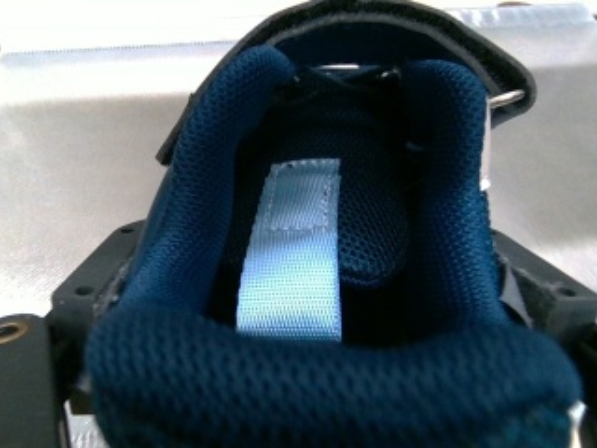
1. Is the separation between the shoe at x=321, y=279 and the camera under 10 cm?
Yes
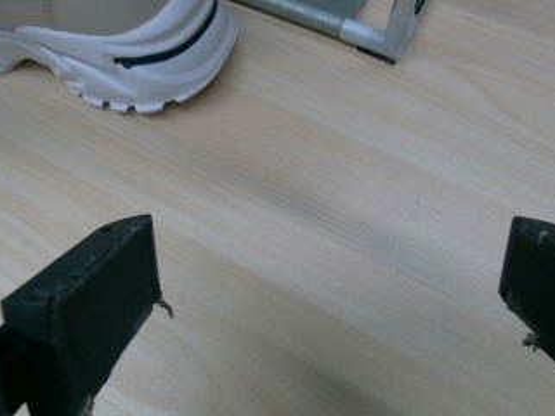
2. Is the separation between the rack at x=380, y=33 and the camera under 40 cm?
Yes
